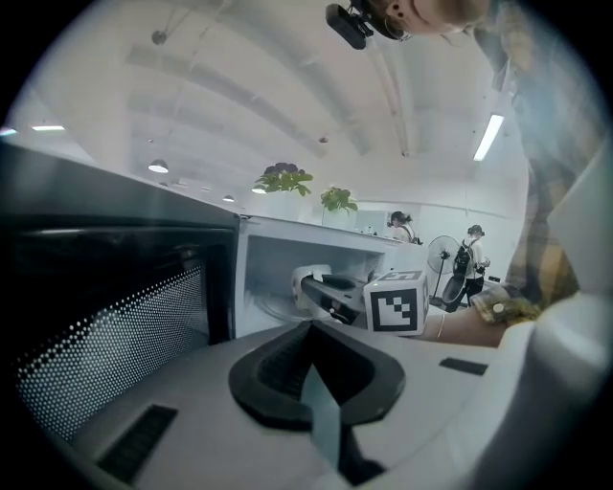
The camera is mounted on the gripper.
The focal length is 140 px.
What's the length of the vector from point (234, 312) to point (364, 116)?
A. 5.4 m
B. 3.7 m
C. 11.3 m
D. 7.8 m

B

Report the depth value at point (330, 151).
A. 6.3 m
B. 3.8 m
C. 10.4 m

B

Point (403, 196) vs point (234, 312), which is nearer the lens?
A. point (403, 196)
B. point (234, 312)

B

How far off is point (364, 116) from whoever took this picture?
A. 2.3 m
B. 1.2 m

A

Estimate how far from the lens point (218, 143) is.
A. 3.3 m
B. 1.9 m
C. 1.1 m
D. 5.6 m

A

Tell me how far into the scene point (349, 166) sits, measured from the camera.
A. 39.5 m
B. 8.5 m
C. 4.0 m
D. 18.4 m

C

